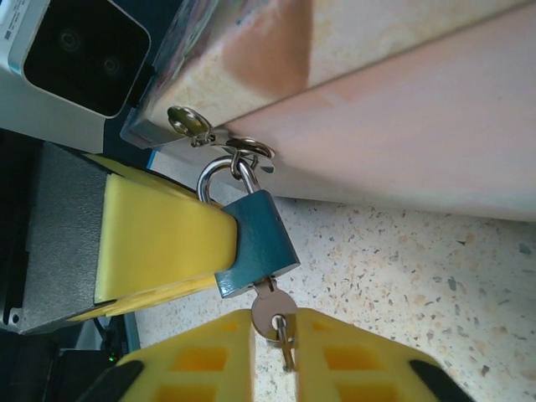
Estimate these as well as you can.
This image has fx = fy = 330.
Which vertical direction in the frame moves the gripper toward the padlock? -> up
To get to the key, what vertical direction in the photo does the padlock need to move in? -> down
